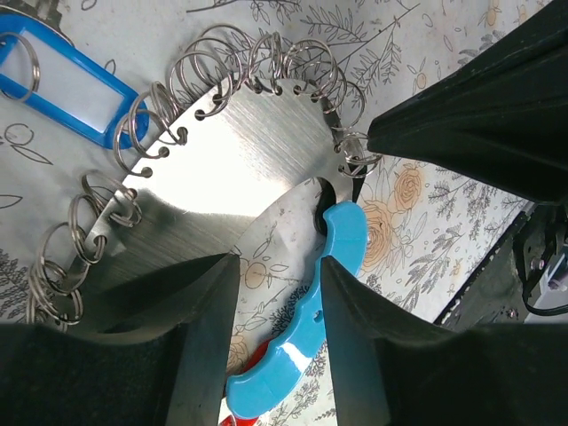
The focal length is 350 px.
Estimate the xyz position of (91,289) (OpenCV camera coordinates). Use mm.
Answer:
(-68, 25, 120)

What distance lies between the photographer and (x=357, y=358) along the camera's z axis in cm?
7.9

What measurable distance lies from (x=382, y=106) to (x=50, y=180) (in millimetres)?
159

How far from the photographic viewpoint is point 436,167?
0.230 m

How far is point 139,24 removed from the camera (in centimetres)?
11.6

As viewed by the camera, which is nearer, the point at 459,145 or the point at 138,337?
the point at 138,337

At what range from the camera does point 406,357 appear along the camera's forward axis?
0.047 m

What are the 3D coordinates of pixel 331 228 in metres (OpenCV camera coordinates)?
(0.022, 0.005, 0.169)

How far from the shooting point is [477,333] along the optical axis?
3.6 centimetres

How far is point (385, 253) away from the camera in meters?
0.213

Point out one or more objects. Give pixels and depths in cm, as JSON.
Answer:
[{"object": "blue handle", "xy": [347, 232], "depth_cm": 17.3}, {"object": "blue-tagged key", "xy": [62, 84], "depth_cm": 10.5}, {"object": "crescent steel plate", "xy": [240, 146], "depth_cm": 14.1}]

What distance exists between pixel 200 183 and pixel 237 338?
2.94 inches

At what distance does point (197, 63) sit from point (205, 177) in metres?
0.043

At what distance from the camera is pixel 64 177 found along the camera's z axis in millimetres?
111

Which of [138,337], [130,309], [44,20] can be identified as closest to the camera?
[138,337]

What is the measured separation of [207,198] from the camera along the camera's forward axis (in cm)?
14.0

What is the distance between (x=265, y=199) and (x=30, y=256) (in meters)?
0.088

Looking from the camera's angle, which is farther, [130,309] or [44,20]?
[130,309]
